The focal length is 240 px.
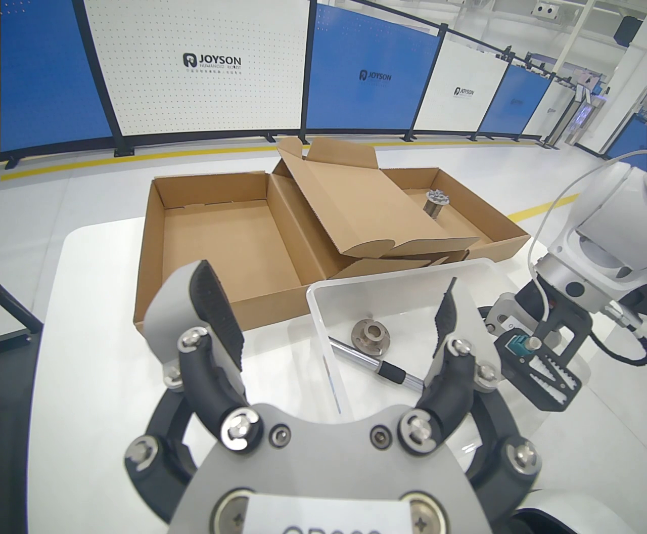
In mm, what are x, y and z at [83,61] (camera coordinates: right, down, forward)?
(-1324, -1165, 1192)

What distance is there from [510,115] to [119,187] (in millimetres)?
4412

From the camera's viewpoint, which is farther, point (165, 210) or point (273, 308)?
point (165, 210)

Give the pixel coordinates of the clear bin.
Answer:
(394, 274)

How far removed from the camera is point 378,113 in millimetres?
2240

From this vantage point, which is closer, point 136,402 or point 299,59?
point 136,402

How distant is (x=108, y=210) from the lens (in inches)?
53.25

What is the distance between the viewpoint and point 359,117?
2199 millimetres

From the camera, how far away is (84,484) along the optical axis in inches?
8.44

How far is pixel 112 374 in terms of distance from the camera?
28.8cm

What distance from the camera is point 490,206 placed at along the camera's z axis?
568mm

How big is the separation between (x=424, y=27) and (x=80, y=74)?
2.52 m

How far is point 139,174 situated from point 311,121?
4.583ft

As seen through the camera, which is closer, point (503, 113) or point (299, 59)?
point (299, 59)

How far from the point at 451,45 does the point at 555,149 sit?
3.25 meters

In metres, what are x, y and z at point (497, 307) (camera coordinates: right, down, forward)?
(0.209, 0.045, 0.278)

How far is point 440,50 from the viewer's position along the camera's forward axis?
2070 millimetres

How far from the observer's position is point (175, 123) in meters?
1.66
